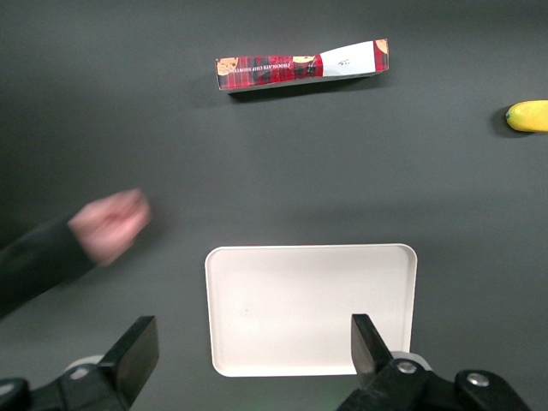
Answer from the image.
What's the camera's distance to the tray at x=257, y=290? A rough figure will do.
582 millimetres
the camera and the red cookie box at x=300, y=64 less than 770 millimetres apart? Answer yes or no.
yes
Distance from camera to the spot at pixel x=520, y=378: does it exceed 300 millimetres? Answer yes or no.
yes
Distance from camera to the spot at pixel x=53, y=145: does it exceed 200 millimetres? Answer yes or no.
yes
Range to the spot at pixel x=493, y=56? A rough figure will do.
494 millimetres
